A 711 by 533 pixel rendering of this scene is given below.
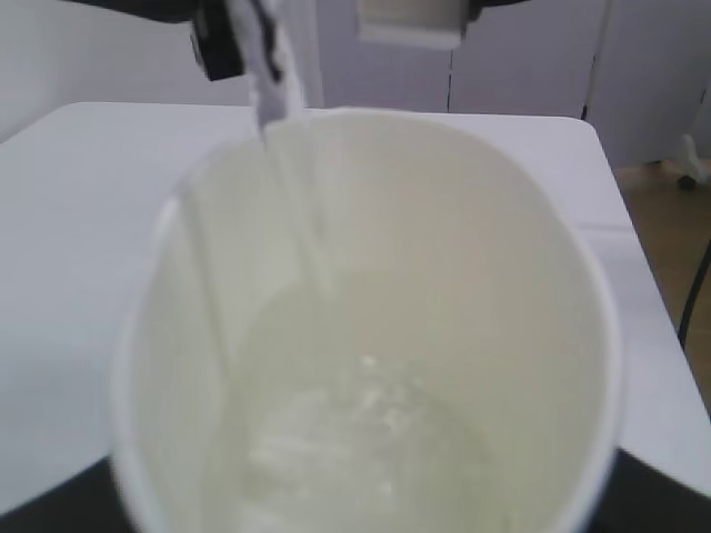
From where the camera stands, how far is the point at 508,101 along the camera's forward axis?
160.5cm

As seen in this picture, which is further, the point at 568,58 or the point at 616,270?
the point at 568,58

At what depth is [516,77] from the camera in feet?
5.12

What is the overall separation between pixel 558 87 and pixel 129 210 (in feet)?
4.74

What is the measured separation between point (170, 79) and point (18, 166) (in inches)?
14.44

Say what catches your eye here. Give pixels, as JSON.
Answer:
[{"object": "cup", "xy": [378, 334]}, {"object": "water", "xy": [367, 439]}]

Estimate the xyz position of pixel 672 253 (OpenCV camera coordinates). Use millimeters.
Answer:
(931, 15, 1619)

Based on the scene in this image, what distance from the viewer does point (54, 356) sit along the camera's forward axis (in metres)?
0.32

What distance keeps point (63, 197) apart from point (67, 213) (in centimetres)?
3.1

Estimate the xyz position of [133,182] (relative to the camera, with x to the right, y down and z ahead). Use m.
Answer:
(-0.197, -0.058, 0.487)

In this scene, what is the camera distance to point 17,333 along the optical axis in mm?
335

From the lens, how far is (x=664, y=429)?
0.882 feet

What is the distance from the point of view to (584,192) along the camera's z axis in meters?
0.45

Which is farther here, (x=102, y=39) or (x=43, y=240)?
(x=102, y=39)

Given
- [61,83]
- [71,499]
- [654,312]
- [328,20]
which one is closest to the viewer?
[71,499]

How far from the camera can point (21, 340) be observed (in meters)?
0.33

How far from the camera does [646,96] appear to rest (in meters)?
1.68

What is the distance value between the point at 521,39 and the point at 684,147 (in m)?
0.76
